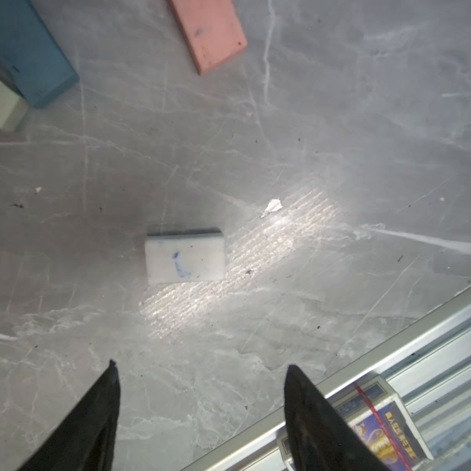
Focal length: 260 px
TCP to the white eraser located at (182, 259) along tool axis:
6.0 centimetres
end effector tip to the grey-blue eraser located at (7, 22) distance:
15.9 centimetres
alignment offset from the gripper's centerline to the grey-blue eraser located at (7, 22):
8.4 centimetres left; 11.2 centimetres up
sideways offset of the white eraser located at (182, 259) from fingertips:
1.2 centimetres left
